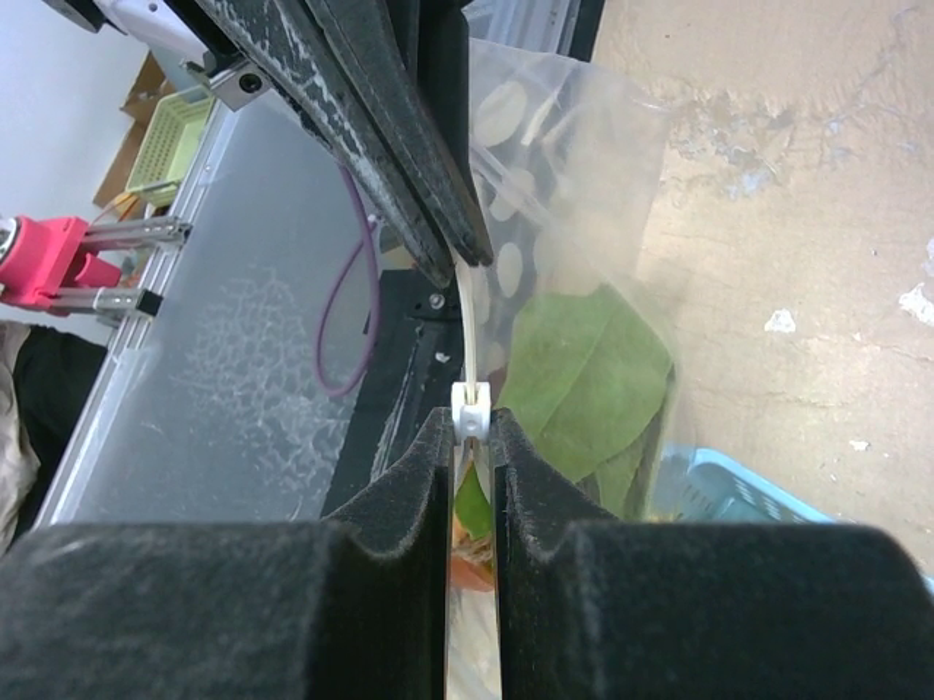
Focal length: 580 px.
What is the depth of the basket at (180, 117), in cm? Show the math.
Actual size ≈ 30.5 cm
Edge pixels: (148, 202), (190, 91)
Size in pixels = √((190 - 148)² + (202 - 91)²) = 119 px
Depth = focal length × actual size / size in pixels = 580 × 30.5 / 119 = 148.7 cm
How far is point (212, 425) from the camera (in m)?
0.602
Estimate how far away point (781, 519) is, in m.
0.279
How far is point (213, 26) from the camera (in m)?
0.146
